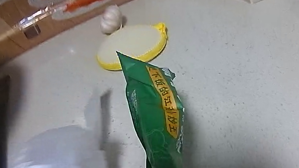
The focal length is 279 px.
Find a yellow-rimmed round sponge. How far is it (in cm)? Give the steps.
Location: (132, 48)
Endpoints: (96, 56), (167, 34)
Size in pixels = √((167 − 96)² + (56 − 34)²) = 74 px
True size ≈ 11.3 cm
Depth = focal length × true size ÷ size in pixels = 279 × 11.3 ÷ 74 = 42.6 cm
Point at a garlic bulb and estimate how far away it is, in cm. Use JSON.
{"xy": [111, 18], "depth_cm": 44.3}
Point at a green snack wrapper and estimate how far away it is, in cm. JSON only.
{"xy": [160, 133], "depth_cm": 14.8}
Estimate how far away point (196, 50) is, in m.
0.381
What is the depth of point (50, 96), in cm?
38.9
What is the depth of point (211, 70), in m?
0.344
